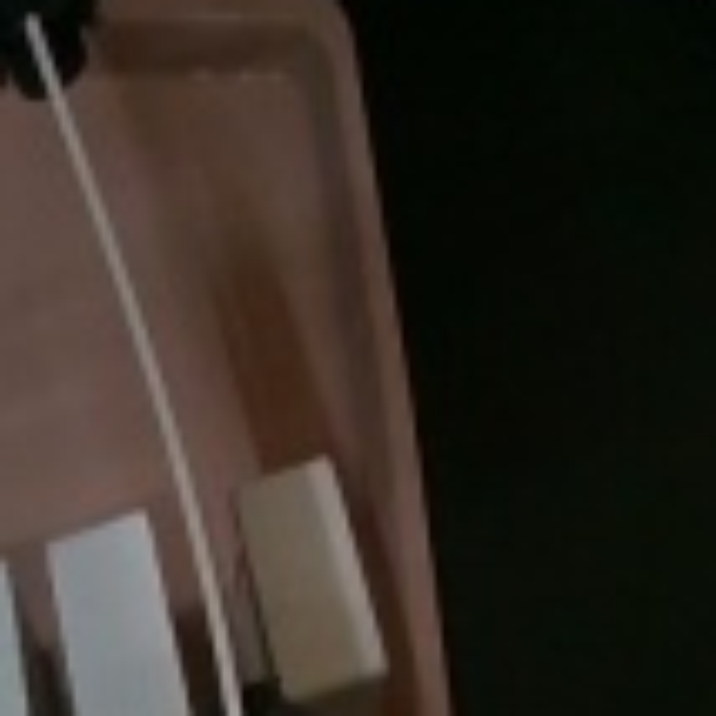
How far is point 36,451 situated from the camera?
0.861ft

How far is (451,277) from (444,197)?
2.1 cm

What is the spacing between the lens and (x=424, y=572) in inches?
10.01

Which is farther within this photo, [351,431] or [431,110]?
[431,110]

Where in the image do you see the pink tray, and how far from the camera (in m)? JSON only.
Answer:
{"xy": [337, 163], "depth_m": 0.307}

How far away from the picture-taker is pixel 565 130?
32.8 centimetres

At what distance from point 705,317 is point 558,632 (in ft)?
0.28

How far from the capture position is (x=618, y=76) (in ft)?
1.11

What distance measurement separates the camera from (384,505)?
0.26 m

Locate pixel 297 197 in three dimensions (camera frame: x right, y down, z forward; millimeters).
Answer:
(-18, -33, 302)

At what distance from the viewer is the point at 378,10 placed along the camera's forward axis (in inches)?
13.47

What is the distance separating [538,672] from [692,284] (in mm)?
101

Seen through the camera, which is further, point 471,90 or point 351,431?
point 471,90

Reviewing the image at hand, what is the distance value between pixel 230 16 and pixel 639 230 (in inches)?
4.95

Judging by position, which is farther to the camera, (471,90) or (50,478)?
(471,90)

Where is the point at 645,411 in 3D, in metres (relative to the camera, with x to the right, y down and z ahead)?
(0.074, 0.011, 0.289)

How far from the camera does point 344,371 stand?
281 mm

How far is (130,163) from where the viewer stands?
0.30 metres
